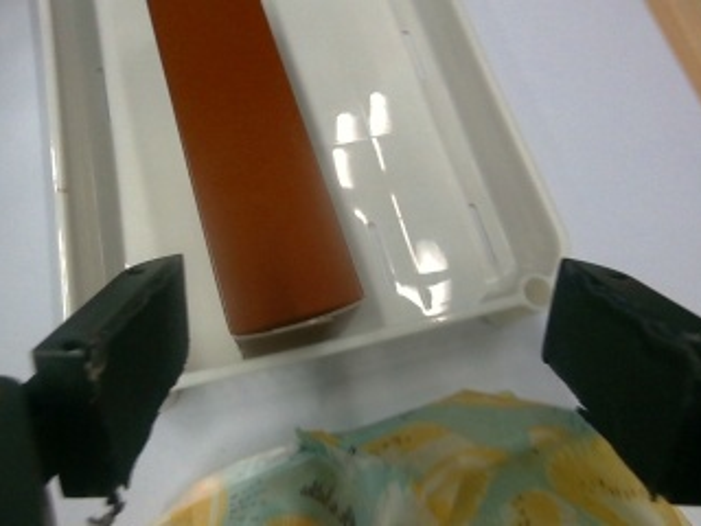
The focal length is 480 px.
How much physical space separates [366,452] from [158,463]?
0.328 feet

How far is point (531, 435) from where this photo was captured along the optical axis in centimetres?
13.9

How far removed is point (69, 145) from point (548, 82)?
266 mm

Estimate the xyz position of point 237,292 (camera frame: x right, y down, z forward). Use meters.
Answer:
(-0.039, 0.010, 0.161)

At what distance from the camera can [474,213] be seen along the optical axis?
0.251m

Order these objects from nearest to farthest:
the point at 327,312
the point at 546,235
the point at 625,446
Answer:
1. the point at 625,446
2. the point at 327,312
3. the point at 546,235

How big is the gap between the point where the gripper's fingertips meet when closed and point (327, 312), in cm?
5.2

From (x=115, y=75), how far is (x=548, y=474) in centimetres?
26.8

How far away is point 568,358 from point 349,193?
16.5 centimetres

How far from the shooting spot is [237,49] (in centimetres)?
19.4

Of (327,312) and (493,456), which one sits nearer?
(493,456)

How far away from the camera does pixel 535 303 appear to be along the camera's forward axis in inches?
7.89

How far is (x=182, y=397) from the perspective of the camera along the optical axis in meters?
0.200

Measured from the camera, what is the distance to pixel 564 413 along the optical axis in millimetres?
147

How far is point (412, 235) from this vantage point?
0.241 metres

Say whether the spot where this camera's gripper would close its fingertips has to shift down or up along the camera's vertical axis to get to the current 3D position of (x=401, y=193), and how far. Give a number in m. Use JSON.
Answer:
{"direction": "up", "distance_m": 0.042}

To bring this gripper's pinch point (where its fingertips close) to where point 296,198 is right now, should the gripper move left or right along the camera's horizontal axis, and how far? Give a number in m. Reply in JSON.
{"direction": "left", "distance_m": 0.021}

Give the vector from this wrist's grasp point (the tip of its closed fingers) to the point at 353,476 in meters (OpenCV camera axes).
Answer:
(0.000, 0.055, 0.024)

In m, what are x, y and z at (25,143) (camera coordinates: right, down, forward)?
(-0.162, -0.059, 0.225)

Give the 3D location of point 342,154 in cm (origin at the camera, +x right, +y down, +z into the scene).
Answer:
(-0.4, -5.7, 25.0)

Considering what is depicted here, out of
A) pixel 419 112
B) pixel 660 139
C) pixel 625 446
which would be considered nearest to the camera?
pixel 625 446

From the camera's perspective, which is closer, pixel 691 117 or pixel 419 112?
pixel 419 112

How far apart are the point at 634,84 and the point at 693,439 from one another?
0.302 meters

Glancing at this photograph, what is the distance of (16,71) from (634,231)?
342mm

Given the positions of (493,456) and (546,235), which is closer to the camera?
(493,456)

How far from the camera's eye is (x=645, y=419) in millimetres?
74

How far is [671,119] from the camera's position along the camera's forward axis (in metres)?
0.301
